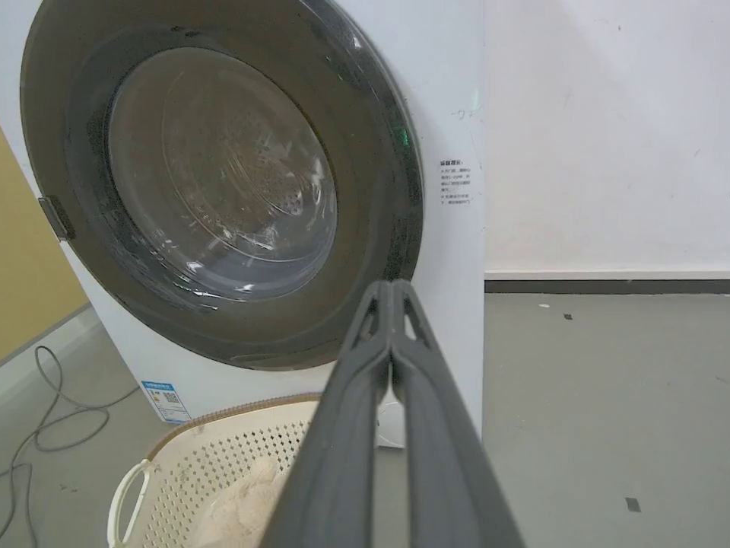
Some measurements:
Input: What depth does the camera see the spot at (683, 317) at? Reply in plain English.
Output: 80.3 centimeters.
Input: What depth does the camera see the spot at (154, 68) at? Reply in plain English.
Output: 40.1 centimeters.
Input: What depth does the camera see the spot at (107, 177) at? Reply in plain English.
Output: 47.8 centimeters.
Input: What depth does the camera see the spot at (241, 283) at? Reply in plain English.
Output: 54.3 centimeters.
